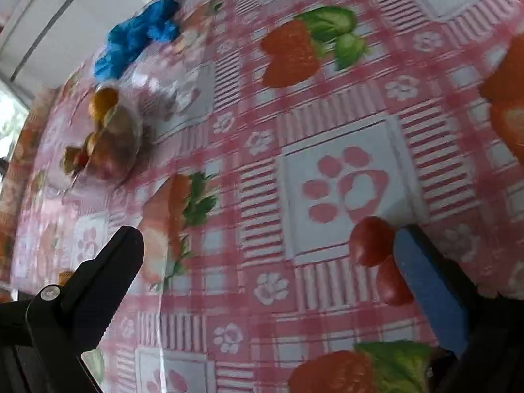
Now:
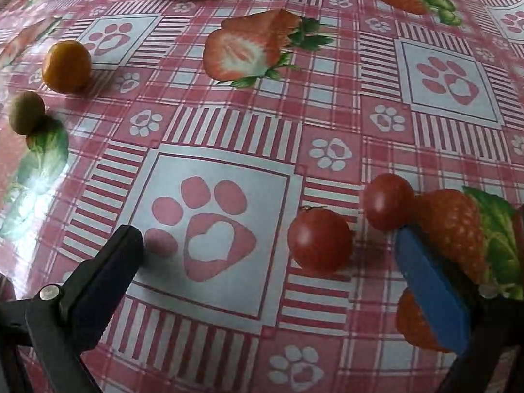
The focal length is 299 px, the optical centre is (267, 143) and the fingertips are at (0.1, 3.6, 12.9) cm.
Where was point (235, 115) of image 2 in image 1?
[165, 318]
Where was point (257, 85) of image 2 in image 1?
[170, 286]
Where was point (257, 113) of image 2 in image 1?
[176, 314]
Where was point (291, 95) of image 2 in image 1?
[194, 287]
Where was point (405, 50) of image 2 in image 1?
[289, 168]
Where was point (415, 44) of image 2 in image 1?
[301, 148]
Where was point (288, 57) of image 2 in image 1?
[185, 243]
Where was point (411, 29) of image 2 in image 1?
[297, 120]
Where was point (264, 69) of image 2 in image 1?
[172, 266]
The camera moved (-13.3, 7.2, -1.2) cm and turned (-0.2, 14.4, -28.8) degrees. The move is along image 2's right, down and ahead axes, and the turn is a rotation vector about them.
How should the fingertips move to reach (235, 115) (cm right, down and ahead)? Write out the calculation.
Same point in image 1: (165, 318)
Lens distortion: too large to triangulate
Depth ~ 14.8 cm
Right of the camera = (x - centre x) * depth / focal length = (235 - 267) * 14.8 / 299 = -1.6 cm
Down from the camera = (y - centre y) * depth / focal length = (115 - 143) * 14.8 / 299 = -1.4 cm
From the fingertips = (right, down, depth) - fingertips = (-1.6, -1.4, 14.8) - (0.1, 3.6, 12.9) = (-1.7, -5.0, 1.9) cm
If I closed now, would that point be between the fingertips? no
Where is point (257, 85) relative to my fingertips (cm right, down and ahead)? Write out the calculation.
Same point in image 1: (170, 286)
Lens distortion: too large to triangulate
Depth ~ 16.0 cm
Right of the camera = (x - centre x) * depth / focal length = (257 - 267) * 16.0 / 299 = -0.5 cm
Down from the camera = (y - centre y) * depth / focal length = (85 - 143) * 16.0 / 299 = -3.1 cm
From the fingertips = (right, down, depth) - fingertips = (-0.5, -3.1, 16.0) - (0.1, 3.6, 12.9) = (-0.6, -6.7, 3.1) cm
If I closed now, would that point be between the fingertips? no
